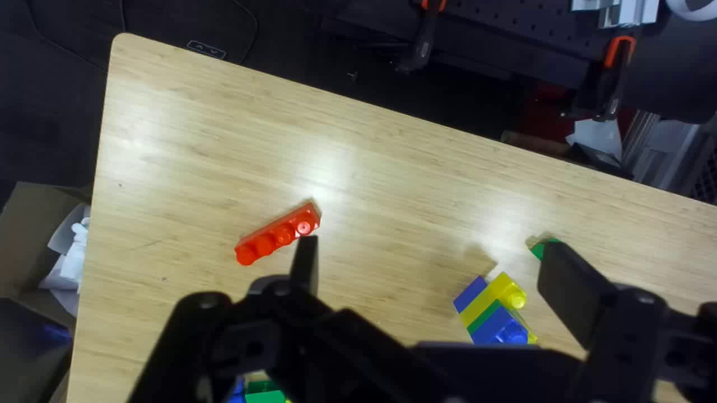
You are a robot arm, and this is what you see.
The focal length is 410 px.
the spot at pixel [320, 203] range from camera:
0.63 m
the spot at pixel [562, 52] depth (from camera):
0.56 m
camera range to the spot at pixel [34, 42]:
1.45 m
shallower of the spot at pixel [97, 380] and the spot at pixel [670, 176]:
The spot at pixel [97, 380]
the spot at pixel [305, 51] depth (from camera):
1.42 m
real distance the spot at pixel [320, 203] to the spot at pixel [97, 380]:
0.50 m
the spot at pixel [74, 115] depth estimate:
1.52 m
